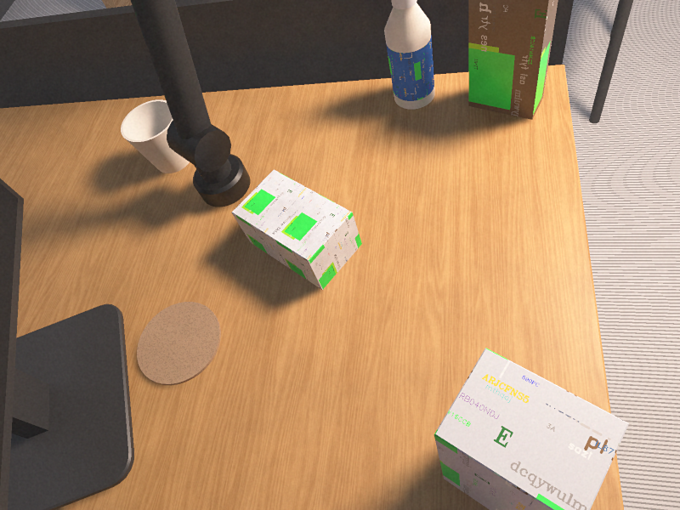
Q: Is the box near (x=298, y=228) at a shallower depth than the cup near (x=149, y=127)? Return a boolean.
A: True
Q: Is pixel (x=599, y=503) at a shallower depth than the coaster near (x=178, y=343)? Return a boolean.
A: True
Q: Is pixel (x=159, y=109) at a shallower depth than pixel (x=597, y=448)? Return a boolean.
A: False
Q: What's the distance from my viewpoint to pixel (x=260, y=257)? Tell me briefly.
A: It's roughly 0.648 m from the lens.
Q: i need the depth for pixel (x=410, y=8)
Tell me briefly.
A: Roughly 0.620 m from the viewpoint.
